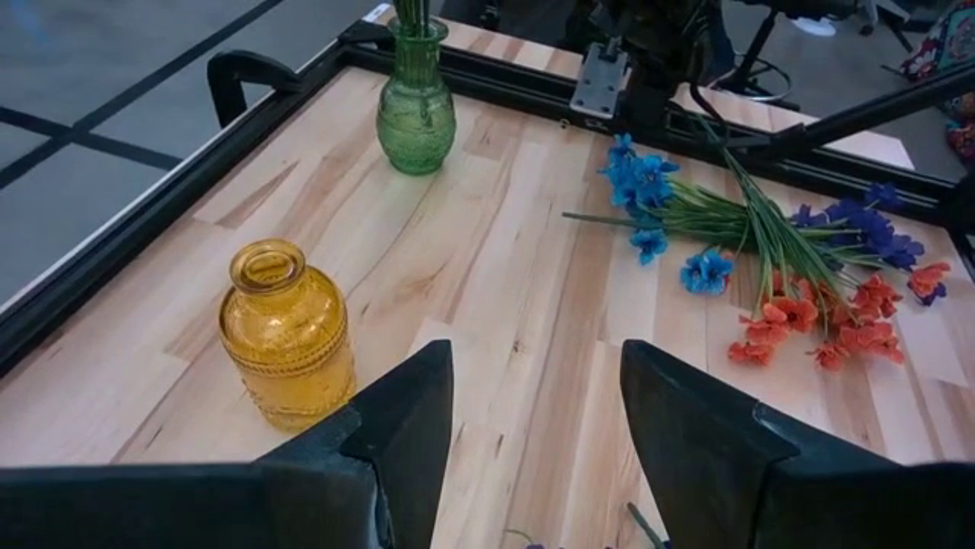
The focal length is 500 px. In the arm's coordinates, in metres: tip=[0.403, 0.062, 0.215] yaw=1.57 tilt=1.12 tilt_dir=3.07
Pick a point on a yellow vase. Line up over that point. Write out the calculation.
Yellow vase: pixel (282, 310)
Going straight down, the gripper lands: below the picture
Offset right in the picture ≈ -0.101 m
Offset up in the picture ≈ 0.095 m
Picture right, in the arm's axes = (cos(yaw), sin(yaw)) = (cos(1.57), sin(1.57)) = (0.001, 1.000)
Picture up, in the arm's axes = (-sin(yaw), cos(yaw)) = (-1.000, 0.001)
Move = offset right × picture right + offset up × picture up = -0.101 × (0.001, 1.000) + 0.095 × (-1.000, 0.001) = (-0.095, -0.101) m
New position = tip + move = (0.403, 0.062) + (-0.095, -0.101) = (0.308, -0.039) m
Distance to move = √((-0.095)² + (-0.101)²) = 0.139 m
Already lined up (within 0.02 m)? 0.139 ≥ 0.02, so no
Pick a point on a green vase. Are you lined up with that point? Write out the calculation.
Green vase: pixel (415, 119)
Going straight down, the gripper lands: below the picture
Offset right in the picture ≈ -0.063 m
Offset up in the picture ≈ 0.346 m
Picture right, in the arm's axes = (cos(yaw), sin(yaw)) = (cos(1.57), sin(1.57)) = (0.001, 1.000)
Picture up, in the arm's axes = (-sin(yaw), cos(yaw)) = (-1.000, 0.001)
Move = offset right × picture right + offset up × picture up = -0.063 × (0.001, 1.000) + 0.346 × (-1.000, 0.001) = (-0.346, -0.063) m
New position = tip + move = (0.403, 0.062) + (-0.346, -0.063) = (0.057, -0.001) m
Distance to move = √((-0.346)² + (-0.063)²) = 0.352 m
Lined up (within 0.02 m)? 0.352 ≥ 0.02, so no
